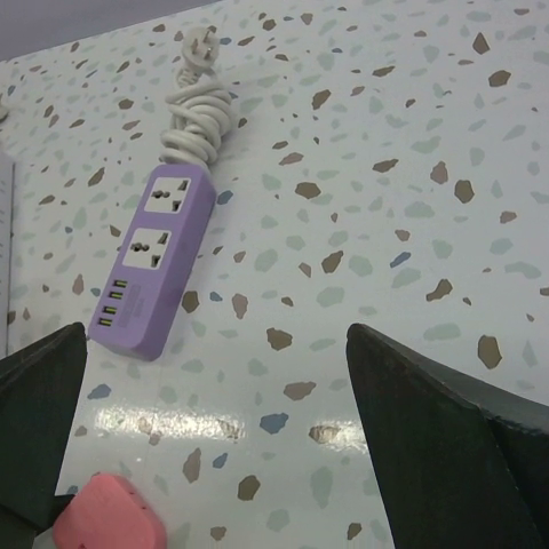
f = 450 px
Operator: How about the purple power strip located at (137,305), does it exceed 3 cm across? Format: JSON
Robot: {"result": true}
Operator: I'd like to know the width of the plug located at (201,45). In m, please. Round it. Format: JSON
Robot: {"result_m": 0.03}
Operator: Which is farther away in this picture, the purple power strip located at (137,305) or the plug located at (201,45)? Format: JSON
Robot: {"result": "plug"}
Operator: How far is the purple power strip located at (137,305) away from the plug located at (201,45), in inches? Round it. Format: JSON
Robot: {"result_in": 9}
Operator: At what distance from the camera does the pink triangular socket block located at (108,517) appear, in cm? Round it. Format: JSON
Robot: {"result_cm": 28}
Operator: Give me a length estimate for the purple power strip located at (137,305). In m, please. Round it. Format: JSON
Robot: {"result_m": 0.16}
